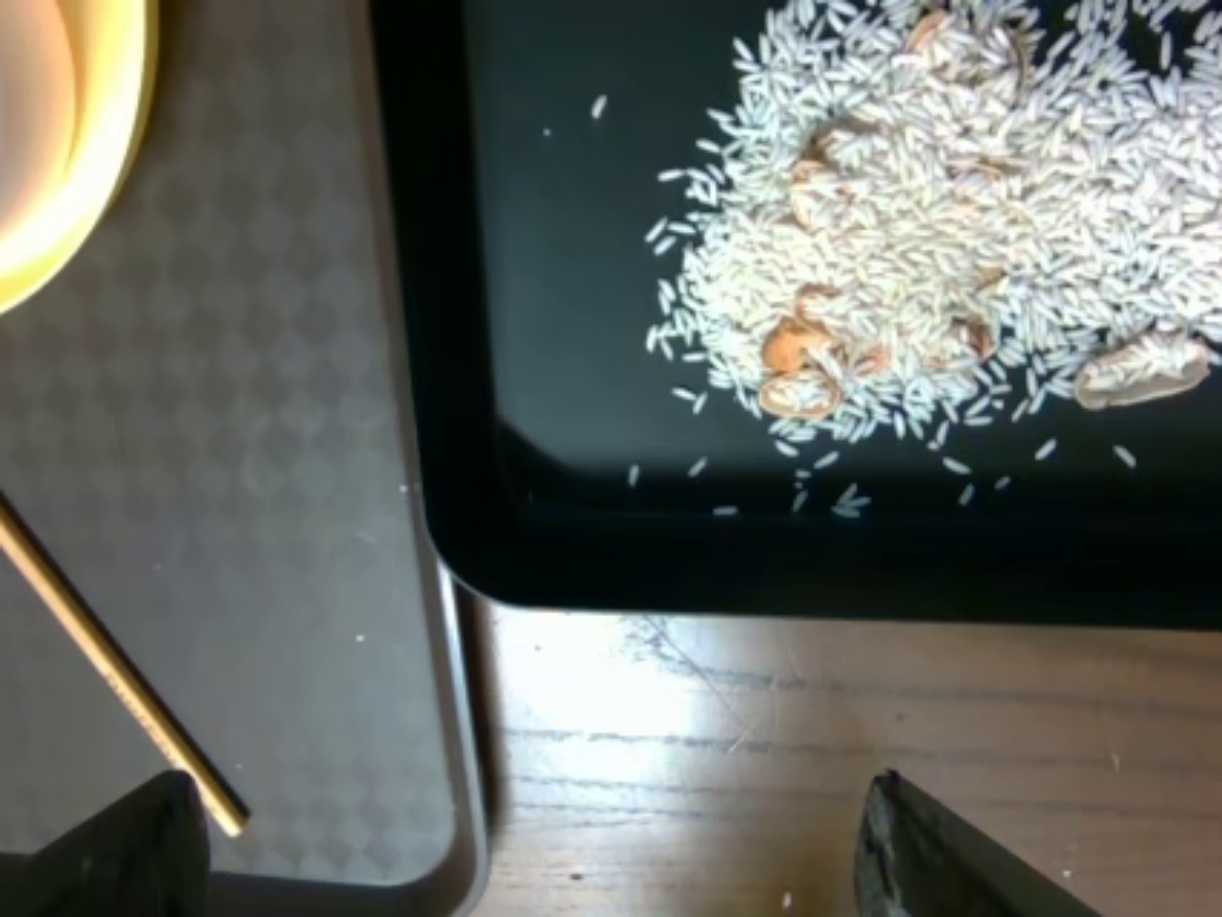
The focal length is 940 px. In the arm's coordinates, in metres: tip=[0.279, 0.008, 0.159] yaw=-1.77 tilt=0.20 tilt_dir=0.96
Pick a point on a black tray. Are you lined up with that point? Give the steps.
Black tray: at (1165, 544)
Spot straight below the gripper: (641, 432)
Error right in the picture ≈ 0.130 m
Error up in the picture ≈ -0.019 m
Picture right, in the arm's axes = (cos(yaw), sin(yaw)) = (cos(-1.77), sin(-1.77)) = (-0.198, -0.980)
Picture up, in the arm's axes = (-sin(yaw), cos(yaw)) = (0.980, -0.198)
Move = error right × picture right + error up × picture up = 0.130 × (-0.198, -0.980) + (-0.019) × (0.980, -0.198) = (-0.044, -0.124) m
Target = tip + move = (0.279, 0.008) + (-0.044, -0.124) = (0.235, -0.116) m
Length of the move = √((-0.044)² + (-0.124)²) = 0.132 m
Lined up (within 0.02 m)? 0.132 ≥ 0.02, so no
